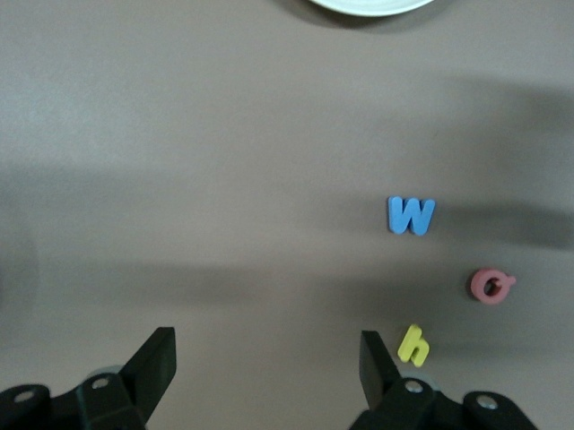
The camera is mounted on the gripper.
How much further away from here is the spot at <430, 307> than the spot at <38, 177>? 4.9 centimeters
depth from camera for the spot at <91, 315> 29.1 centimeters
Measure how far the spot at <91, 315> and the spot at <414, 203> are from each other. 28.9 centimeters
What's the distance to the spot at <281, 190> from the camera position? 29.1 centimeters
